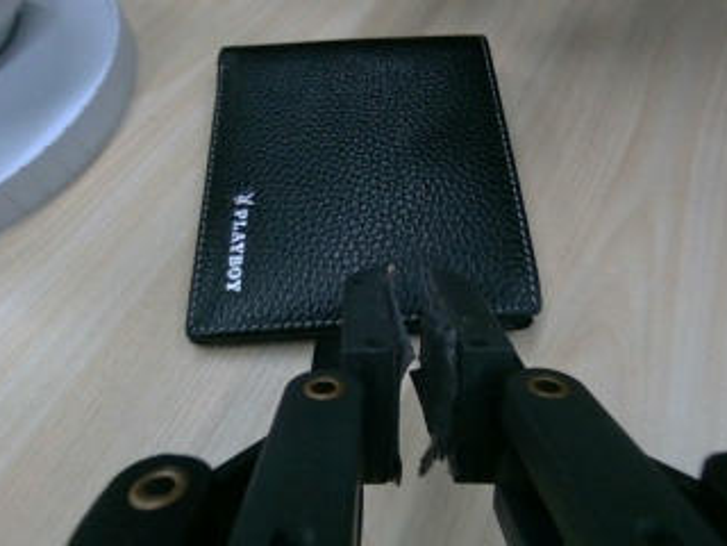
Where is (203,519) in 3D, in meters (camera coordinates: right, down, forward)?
(-0.017, 0.027, 0.053)

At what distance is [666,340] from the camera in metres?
0.140

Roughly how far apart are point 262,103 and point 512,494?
0.148 metres

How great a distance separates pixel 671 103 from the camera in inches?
7.21

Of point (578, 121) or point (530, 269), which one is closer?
point (530, 269)

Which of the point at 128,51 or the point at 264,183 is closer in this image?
the point at 264,183

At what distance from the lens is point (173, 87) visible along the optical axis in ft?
0.644

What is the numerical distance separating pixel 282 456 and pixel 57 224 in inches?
5.90

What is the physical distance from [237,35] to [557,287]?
167 millimetres

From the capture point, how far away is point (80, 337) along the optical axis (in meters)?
0.146

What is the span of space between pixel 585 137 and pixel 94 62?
0.184 m

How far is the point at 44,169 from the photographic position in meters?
0.164

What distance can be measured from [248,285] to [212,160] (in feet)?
0.160

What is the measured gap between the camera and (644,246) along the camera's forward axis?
155 millimetres

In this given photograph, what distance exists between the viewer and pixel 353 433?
0.192 feet

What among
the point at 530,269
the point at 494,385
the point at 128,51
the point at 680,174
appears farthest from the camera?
the point at 128,51

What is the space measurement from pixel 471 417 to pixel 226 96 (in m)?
0.147

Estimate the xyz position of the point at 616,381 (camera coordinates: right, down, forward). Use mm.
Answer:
(70, 30, 135)

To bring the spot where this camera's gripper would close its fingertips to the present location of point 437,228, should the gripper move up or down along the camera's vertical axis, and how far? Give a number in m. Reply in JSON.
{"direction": "up", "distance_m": 0.021}

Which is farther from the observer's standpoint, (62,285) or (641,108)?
(641,108)

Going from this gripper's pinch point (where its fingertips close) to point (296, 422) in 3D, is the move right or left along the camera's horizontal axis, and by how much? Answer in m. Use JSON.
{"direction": "left", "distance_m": 0.018}

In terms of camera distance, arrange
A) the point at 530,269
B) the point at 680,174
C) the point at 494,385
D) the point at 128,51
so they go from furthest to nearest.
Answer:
the point at 128,51, the point at 680,174, the point at 530,269, the point at 494,385

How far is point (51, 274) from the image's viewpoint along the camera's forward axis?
15.7cm

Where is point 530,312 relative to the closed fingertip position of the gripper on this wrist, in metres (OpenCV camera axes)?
(0.035, 0.003, 0.020)

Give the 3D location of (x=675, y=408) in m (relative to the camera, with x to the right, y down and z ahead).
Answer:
(0.084, 0.036, 0.131)

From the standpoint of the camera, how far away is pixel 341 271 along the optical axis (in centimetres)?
14.0

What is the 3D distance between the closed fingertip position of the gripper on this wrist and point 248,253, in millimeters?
55
